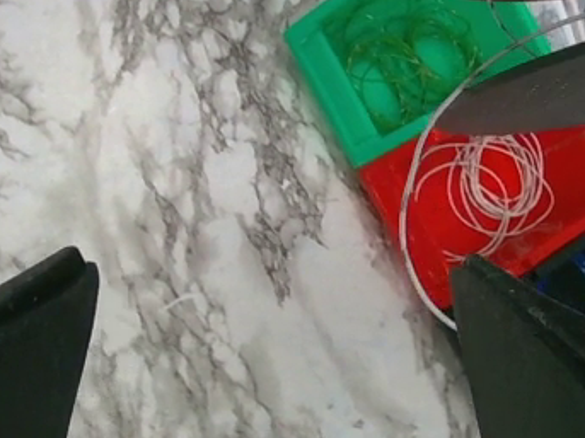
[request] Which one is deeper in the image, the spot at column 382, row 190 or the spot at column 435, row 9?
[reply] The spot at column 435, row 9.
[request] Which one is deeper in the image, the spot at column 67, row 392 or the spot at column 367, row 82?
[reply] The spot at column 367, row 82.
[request] Give me the range from the camera to the spot at column 104, row 179.
[reply] 47.4 cm.
